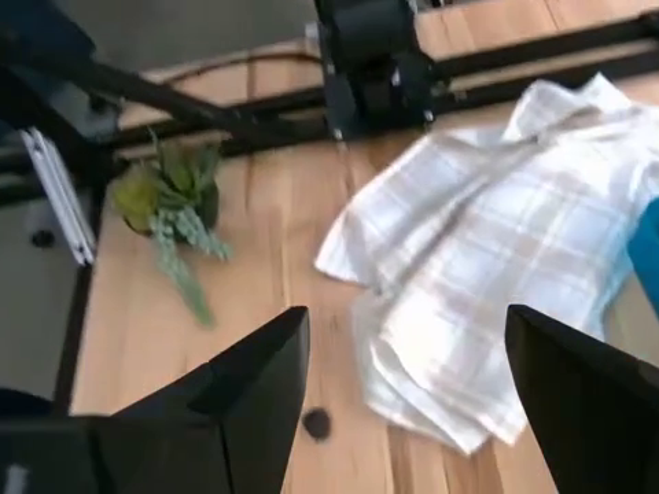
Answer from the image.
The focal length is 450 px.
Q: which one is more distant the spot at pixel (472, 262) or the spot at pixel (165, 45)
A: the spot at pixel (165, 45)
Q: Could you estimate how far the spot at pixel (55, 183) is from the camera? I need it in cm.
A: 52.5 centimeters
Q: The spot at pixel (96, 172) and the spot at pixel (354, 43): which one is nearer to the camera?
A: the spot at pixel (354, 43)
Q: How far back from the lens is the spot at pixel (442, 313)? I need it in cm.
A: 39.9 centimeters
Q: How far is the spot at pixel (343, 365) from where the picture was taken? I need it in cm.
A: 42.3 centimeters
